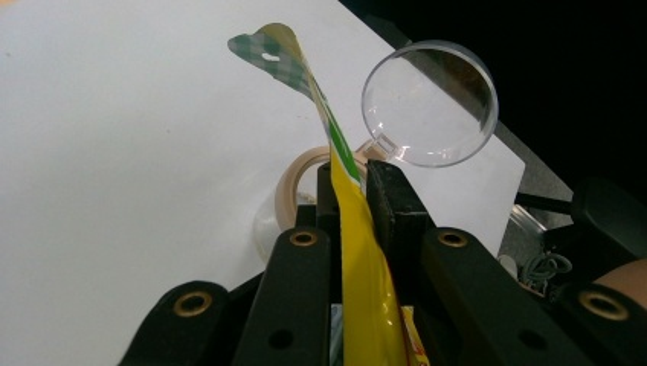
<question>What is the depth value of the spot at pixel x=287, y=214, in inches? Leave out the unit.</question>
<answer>7.9</answer>
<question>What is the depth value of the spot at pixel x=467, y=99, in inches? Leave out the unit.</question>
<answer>7.5</answer>
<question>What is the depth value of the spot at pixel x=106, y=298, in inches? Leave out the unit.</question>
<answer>8.8</answer>
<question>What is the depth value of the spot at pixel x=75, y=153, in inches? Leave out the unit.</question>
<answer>9.8</answer>
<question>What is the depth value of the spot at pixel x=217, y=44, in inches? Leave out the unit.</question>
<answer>13.1</answer>
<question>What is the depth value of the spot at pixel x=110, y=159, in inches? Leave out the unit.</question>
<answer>10.1</answer>
